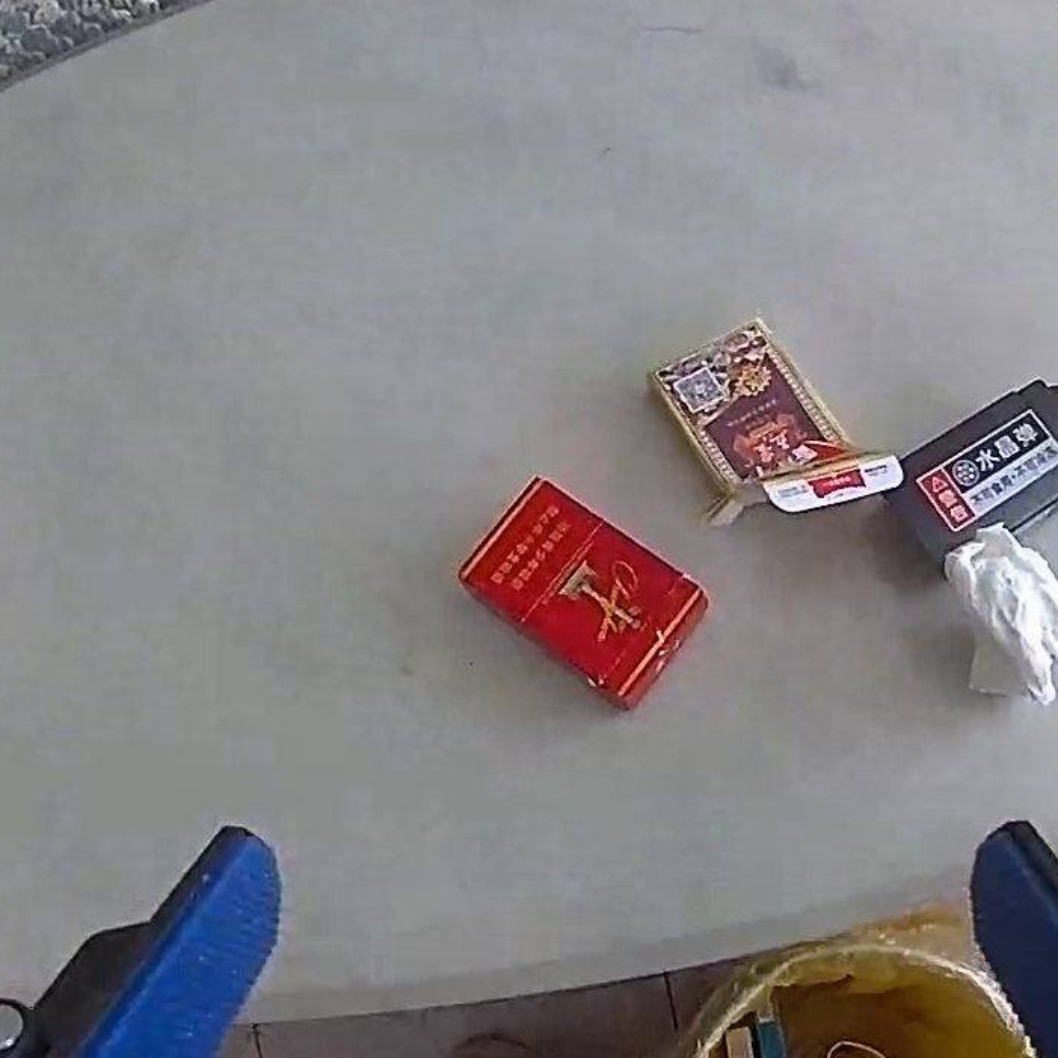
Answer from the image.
> In which direction, rightward or leftward from the camera, would a sideways sweep of the crumpled white tissue bring it into contact with the red cigarette pack?
Leftward.
> If the crumpled white tissue were pulled directly toward the red cigarette pack, would it move to the left or right in the image?
Left.
